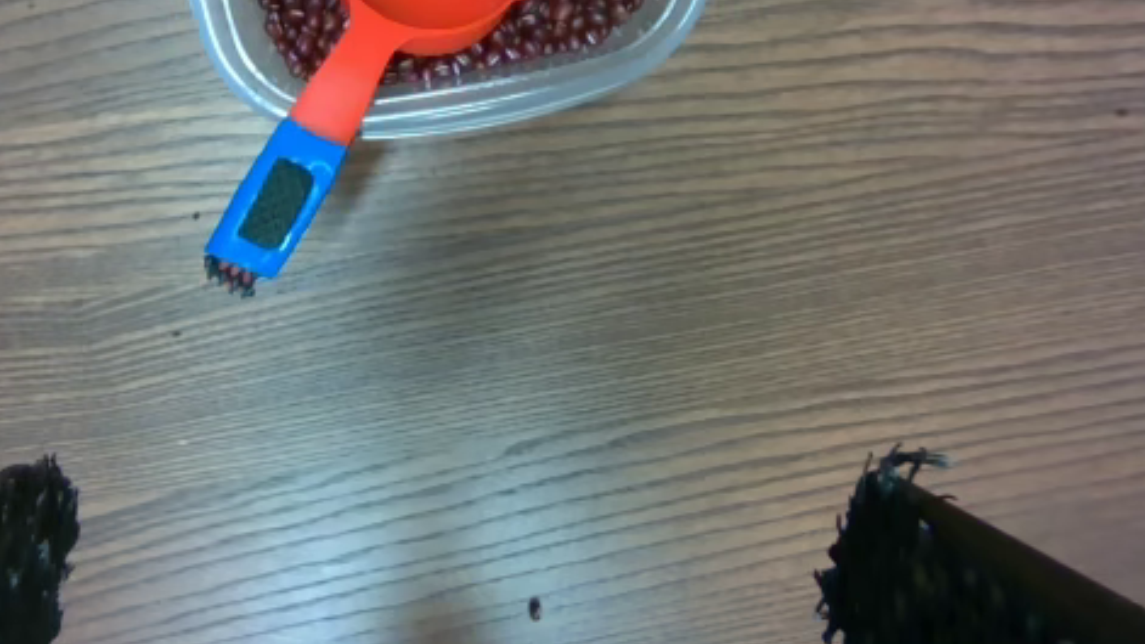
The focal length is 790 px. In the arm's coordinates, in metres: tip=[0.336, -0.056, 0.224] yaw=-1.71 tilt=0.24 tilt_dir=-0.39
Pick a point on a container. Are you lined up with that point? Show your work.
Container: at (502, 91)
Spot straight below the gripper: (433, 196)
Offset right in the image ~ 0.021 m
Offset up in the image ~ 0.044 m
Image right, in the arm's axes = (cos(yaw), sin(yaw)) = (cos(-1.71), sin(-1.71)) = (-0.139, -0.990)
Image up, in the arm's axes = (-sin(yaw), cos(yaw)) = (0.990, -0.139)
Move = offset right * image right + offset up * image up = 0.021 * (-0.139, -0.990) + 0.044 * (0.990, -0.139) = (0.041, -0.027) m
Target = tip + move = (0.336, -0.056) + (0.041, -0.027) = (0.377, -0.083) m
Distance to move = sqrt(0.041**2 + (-0.027)**2) = 0.049 m
Lined up (within 0.02 m)? 0.049 >= 0.02, so no
